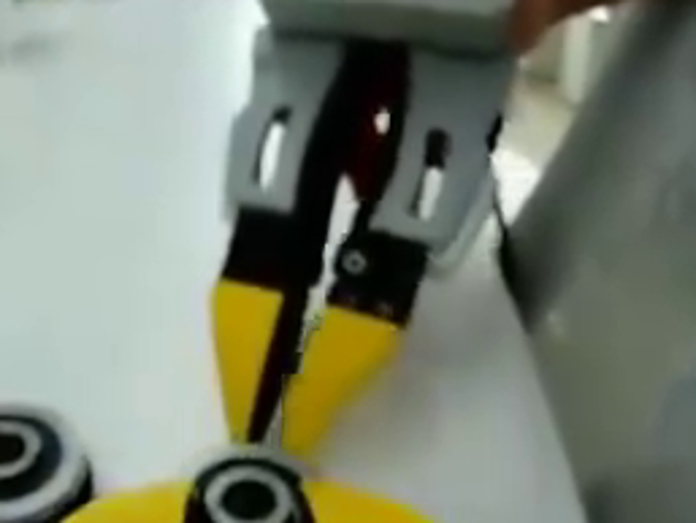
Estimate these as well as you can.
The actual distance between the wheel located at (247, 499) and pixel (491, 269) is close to 18.2 cm.
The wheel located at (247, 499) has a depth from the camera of 12.7 cm.
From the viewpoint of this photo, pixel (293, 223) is 15.7 cm away.
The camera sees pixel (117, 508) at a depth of 9.2 cm.
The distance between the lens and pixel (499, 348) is 22.2 cm.
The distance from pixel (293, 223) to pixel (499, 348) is 10.9 cm.
